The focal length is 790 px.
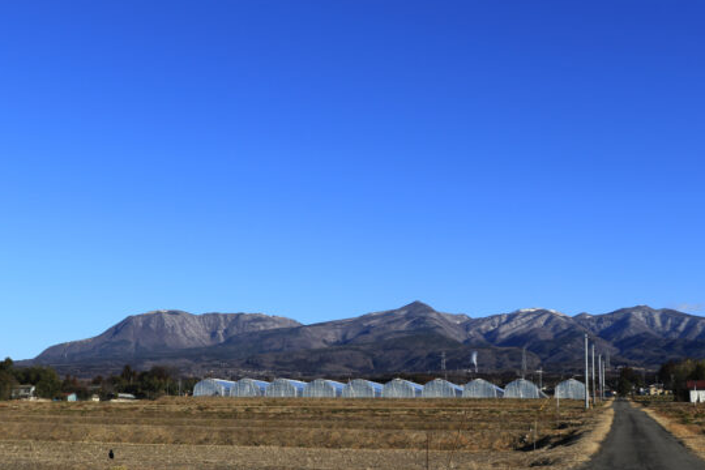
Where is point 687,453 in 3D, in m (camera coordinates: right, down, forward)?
(17.82, 11.65, 41.08)

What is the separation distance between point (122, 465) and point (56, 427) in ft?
114

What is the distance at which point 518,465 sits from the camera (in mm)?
37571

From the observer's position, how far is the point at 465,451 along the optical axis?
166 ft

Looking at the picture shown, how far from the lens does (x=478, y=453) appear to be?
47529mm

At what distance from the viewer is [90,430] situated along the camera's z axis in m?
66.5

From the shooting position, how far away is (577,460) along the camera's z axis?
37132mm

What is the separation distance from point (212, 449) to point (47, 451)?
10327mm

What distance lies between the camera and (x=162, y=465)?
131 ft

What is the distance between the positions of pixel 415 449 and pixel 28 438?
3352 cm

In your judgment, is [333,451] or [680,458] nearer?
[680,458]

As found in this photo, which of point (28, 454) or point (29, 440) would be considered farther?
point (29, 440)

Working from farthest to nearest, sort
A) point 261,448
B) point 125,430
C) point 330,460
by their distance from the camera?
point 125,430, point 261,448, point 330,460

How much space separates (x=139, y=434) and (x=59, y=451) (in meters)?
12.7

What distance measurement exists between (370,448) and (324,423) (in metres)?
26.8

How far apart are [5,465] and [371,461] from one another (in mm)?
18570

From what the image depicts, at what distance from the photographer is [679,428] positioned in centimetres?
6480

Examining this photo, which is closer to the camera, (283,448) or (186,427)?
(283,448)

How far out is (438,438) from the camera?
5756 cm

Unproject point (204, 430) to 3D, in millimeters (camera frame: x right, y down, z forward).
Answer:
(-12273, 16232, 65580)

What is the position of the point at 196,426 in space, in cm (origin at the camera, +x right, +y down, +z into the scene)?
(-1483, 1825, 7528)

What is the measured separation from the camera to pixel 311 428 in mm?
68876

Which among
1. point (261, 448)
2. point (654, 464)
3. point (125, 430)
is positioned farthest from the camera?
point (125, 430)
